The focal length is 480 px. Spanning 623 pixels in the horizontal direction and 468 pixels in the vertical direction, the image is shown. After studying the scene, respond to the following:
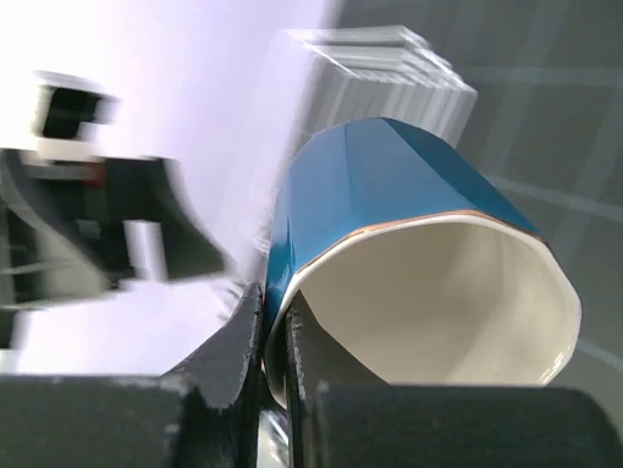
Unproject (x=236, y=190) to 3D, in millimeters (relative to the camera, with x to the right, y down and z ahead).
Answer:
(-142, -83, 897)

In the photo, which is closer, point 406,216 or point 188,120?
point 406,216

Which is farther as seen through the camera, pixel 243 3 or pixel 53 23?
pixel 243 3

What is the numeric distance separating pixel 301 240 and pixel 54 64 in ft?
2.42

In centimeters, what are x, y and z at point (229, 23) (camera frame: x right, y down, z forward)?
(-14.0, -35.6, 80.1)

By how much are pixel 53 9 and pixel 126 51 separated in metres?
0.12

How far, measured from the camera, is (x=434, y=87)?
1.948ft

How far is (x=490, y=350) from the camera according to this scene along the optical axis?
154 mm

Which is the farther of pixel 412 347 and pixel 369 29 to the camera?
pixel 369 29

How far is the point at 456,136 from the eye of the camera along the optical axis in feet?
1.81

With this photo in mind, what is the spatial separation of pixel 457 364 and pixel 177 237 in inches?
9.66

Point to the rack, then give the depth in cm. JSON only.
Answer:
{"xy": [380, 65], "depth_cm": 69.3}

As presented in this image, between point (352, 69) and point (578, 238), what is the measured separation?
45.5cm

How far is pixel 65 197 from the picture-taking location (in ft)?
1.07

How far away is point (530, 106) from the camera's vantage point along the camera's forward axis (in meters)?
0.48

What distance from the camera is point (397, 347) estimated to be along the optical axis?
0.17m

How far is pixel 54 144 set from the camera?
12.93 inches

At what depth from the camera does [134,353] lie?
0.89 m
